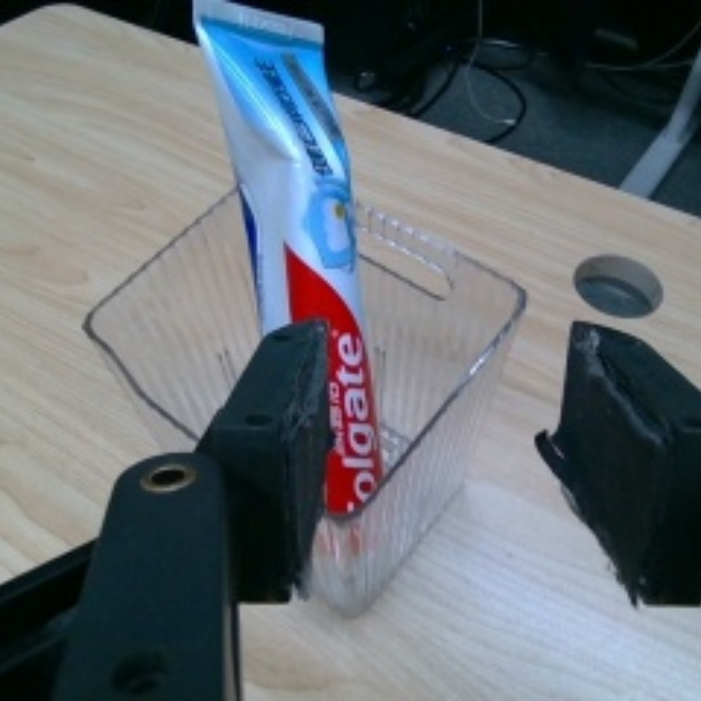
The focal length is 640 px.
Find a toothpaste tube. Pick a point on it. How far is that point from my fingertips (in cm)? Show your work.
Where the fingertips would meet: at (446, 387), depth ≈ 11.2 cm
Toothpaste tube: at (261, 48), depth ≈ 20.0 cm
Ahead = object depth − fingertip depth = 20.0 − 11.2 = 8.8 cm
Right of the fingertips ≈ -5.1 cm
Down from the fingertips ≈ -10.2 cm
Total distance = √(ahead² + right² + down²) = √(8.8² + (-5.1)² + (-10.2)²) = 14.4 cm
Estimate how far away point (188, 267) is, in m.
0.223
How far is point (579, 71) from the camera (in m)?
1.758
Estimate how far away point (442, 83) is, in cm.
173.0
